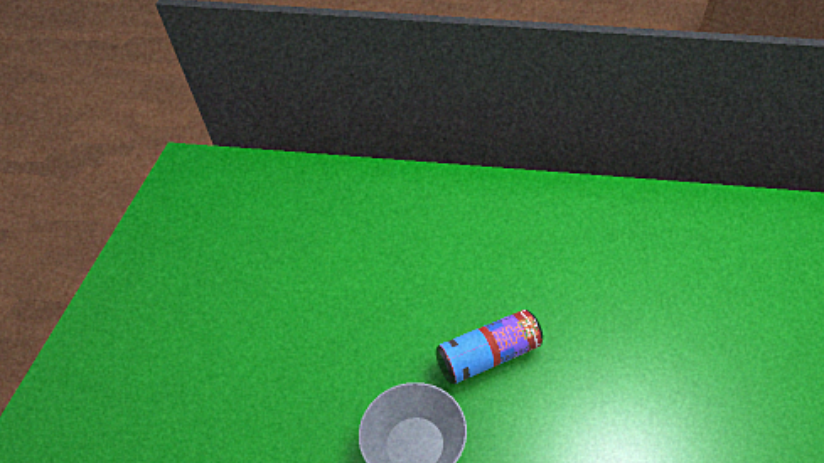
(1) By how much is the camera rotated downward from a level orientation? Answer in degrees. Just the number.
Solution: 48
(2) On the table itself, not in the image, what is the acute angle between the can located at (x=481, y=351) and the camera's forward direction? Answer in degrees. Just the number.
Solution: 71
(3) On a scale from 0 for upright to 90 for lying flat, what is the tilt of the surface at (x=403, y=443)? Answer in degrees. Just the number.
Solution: 90
